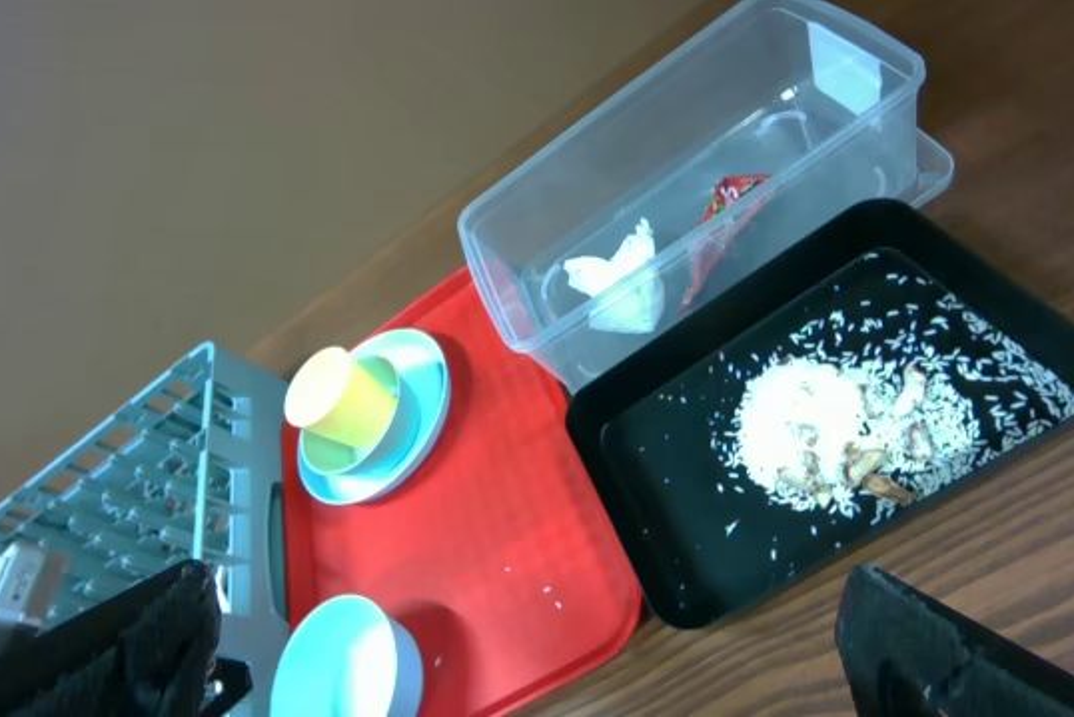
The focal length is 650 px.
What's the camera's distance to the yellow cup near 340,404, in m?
0.53 m
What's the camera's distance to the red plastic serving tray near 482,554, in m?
0.49 m
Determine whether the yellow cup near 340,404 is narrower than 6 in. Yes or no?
Yes
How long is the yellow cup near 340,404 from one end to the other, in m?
0.09 m
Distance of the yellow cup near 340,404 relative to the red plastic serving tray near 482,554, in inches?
7 in
